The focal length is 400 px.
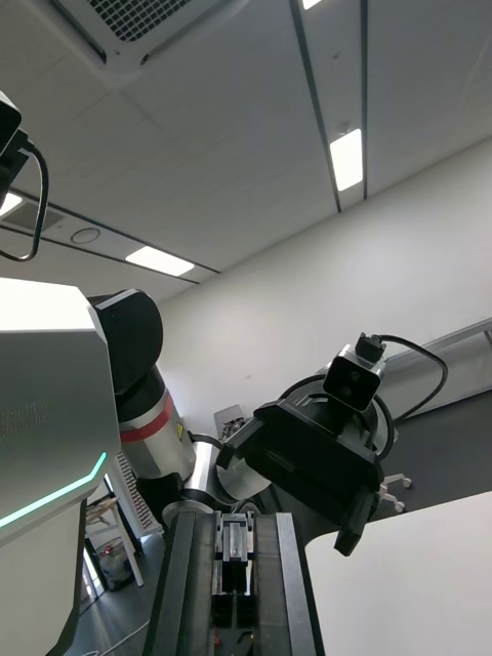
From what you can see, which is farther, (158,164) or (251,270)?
(251,270)

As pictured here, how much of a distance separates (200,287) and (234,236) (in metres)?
1.308

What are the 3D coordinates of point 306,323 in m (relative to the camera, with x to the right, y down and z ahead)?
(0.836, -0.071, 5.069)

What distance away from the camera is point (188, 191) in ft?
10.610

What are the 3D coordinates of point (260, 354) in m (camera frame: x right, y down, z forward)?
(0.267, 0.327, 5.265)

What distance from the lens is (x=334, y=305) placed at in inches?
194.93

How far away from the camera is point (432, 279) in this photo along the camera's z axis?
457.6 cm

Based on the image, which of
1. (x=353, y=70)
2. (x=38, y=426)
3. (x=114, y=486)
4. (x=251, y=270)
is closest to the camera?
(x=38, y=426)

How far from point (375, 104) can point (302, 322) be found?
263.6 cm

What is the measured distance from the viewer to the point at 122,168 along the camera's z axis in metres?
2.651

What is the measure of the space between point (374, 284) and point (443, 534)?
422.7 centimetres

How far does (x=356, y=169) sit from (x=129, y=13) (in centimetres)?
288.4

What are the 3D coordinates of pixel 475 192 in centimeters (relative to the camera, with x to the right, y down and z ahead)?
(261.6, -152.7, 444.7)

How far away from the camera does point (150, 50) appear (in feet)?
5.915

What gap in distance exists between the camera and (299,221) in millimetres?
4768

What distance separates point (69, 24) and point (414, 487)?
334.2 centimetres

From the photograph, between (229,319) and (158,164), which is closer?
(158,164)

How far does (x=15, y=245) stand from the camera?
3.072 m

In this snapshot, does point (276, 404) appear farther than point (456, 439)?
No

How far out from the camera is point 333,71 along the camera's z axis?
2.495 meters

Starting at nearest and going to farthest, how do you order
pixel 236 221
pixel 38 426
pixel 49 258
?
1. pixel 38 426
2. pixel 49 258
3. pixel 236 221

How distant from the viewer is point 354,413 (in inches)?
14.60

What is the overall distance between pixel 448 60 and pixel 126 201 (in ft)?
8.295
